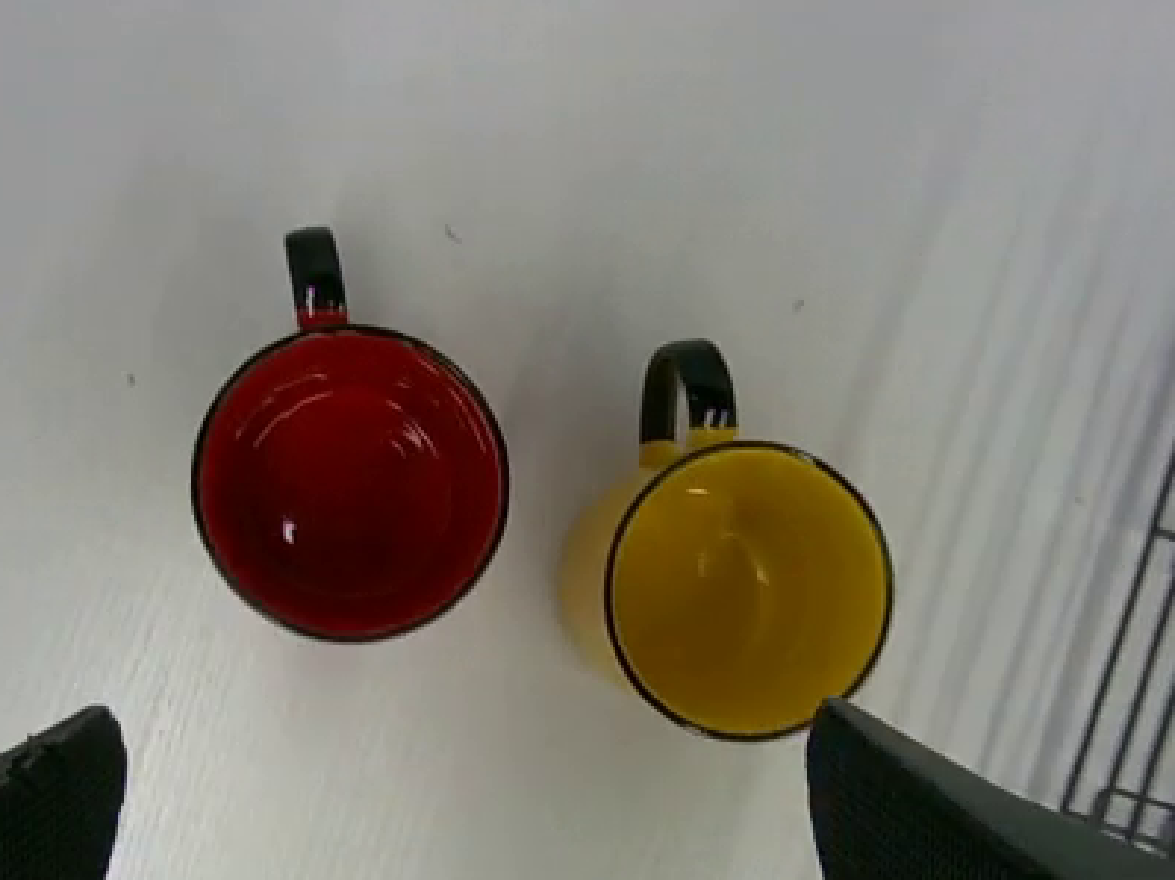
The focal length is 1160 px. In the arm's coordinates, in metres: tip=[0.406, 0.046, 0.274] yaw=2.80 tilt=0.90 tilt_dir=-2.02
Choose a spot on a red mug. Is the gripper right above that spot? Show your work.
Red mug: at (348, 490)
Where the gripper would land: (369, 647)
Offset right in the picture ≈ -0.007 m
Offset up in the picture ≈ 0.054 m
Picture right, in the arm's axes = (cos(yaw), sin(yaw)) = (cos(2.80), sin(2.80)) = (-0.942, 0.335)
Picture up, in the arm's axes = (-sin(yaw), cos(yaw)) = (-0.335, -0.942)
Move = offset right × picture right + offset up × picture up = -0.007 × (-0.942, 0.335) + 0.054 × (-0.335, -0.942) = (-0.011, -0.053) m
New position = tip + move = (0.406, 0.046) + (-0.011, -0.053) = (0.395, -0.007) m
Length of the move = √((-0.011)² + (-0.053)²) = 0.054 m
Lined up (within 0.02 m)? 0.054 ≥ 0.02, so no
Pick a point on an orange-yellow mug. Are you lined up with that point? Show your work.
Orange-yellow mug: at (728, 578)
Where the gripper would land: (369, 647)
Offset right in the picture ≈ 0.129 m
Offset up in the picture ≈ 0.023 m
Picture right, in the arm's axes = (cos(yaw), sin(yaw)) = (cos(2.80), sin(2.80)) = (-0.942, 0.335)
Picture up, in the arm's axes = (-sin(yaw), cos(yaw)) = (-0.335, -0.942)
Move = offset right × picture right + offset up × picture up = 0.129 × (-0.942, 0.335) + 0.023 × (-0.335, -0.942) = (-0.129, 0.022) m
New position = tip + move = (0.406, 0.046) + (-0.129, 0.022) = (0.277, 0.068) m
Length of the move = √((-0.129)² + 0.022²) = 0.131 m
Lined up (within 0.02 m)? 0.131 ≥ 0.02, so no
